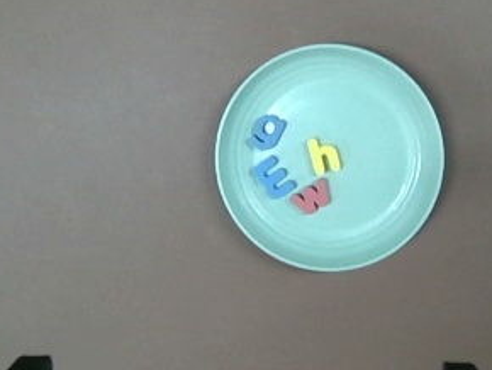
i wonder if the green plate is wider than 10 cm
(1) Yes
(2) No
(1) Yes
